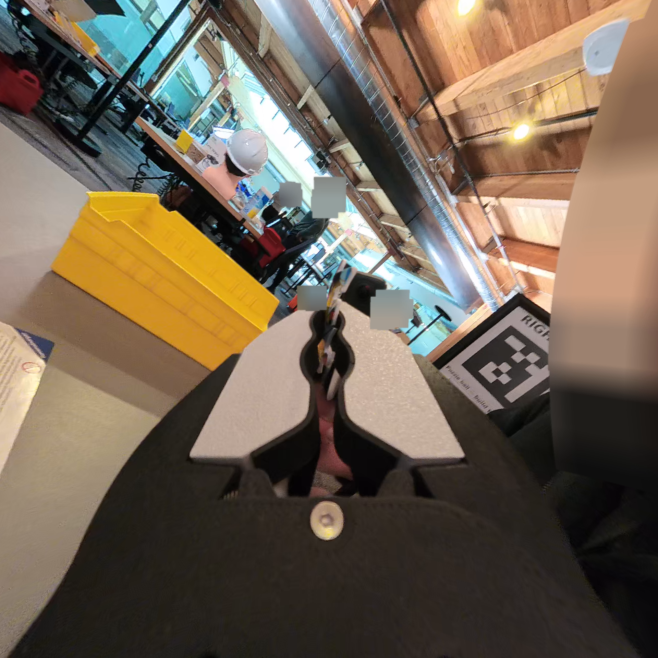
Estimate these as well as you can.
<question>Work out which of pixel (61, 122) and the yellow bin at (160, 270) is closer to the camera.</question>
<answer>The yellow bin at (160, 270).</answer>
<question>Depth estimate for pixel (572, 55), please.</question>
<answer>Roughly 188.2 centimeters.</answer>
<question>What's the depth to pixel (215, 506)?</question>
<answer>Roughly 5.1 centimeters.</answer>
